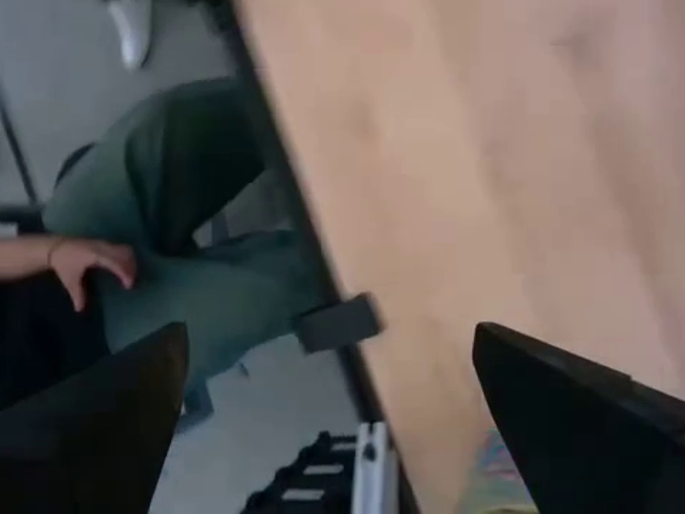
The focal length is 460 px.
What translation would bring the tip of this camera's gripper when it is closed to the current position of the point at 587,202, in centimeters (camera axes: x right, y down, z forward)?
(11.0, -4.4, 11.1)

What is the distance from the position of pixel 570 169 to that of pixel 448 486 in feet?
0.614

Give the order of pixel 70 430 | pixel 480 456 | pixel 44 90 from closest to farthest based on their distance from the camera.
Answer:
pixel 70 430, pixel 480 456, pixel 44 90

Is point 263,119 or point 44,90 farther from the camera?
point 44,90

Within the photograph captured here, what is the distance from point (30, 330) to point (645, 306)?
1.839ft

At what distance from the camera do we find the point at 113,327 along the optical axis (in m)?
0.524

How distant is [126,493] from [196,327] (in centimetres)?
46.4

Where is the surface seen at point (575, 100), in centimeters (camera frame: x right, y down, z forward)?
(10.2, -6.9, 21.5)

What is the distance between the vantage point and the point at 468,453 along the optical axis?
0.268 metres

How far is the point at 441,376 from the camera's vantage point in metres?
0.267

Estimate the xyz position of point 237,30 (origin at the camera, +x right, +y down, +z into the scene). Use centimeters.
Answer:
(-6.7, -14.4, 29.1)

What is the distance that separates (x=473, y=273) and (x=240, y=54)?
0.194 meters

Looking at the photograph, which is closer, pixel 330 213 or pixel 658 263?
pixel 658 263

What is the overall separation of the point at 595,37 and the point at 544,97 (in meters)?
0.029

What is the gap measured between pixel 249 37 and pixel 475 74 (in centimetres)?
14.4

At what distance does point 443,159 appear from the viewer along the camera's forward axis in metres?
0.246

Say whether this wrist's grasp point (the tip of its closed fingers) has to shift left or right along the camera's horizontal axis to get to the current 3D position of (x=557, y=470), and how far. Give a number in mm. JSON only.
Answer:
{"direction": "right", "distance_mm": 38}

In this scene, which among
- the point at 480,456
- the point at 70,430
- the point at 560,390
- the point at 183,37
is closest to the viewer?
the point at 70,430

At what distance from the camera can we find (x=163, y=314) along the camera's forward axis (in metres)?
0.518

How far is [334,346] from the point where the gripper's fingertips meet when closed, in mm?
181

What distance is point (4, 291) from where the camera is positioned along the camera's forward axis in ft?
1.633

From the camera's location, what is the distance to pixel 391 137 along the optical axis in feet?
0.841

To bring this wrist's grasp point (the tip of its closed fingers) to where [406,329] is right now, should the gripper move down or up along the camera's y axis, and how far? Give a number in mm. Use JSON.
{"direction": "down", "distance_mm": 22}

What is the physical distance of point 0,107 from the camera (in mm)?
1503

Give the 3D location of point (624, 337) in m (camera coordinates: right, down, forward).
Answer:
(0.128, 0.037, 0.224)

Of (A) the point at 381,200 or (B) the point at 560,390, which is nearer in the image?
(B) the point at 560,390

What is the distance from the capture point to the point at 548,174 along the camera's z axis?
226mm
